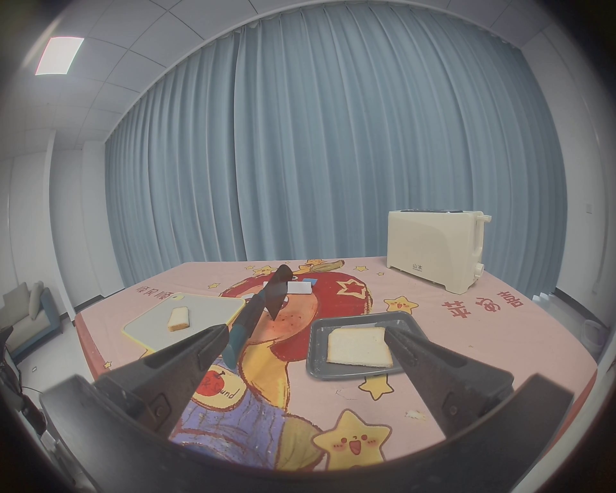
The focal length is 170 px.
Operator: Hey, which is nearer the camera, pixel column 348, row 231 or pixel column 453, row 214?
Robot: Pixel column 453, row 214
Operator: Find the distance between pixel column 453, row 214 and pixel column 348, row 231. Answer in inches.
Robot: 29.6 in
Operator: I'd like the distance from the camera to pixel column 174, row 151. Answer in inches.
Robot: 44.9 in
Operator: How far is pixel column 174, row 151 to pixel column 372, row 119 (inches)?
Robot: 65.0 in
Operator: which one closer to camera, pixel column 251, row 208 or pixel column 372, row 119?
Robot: Pixel column 372, row 119
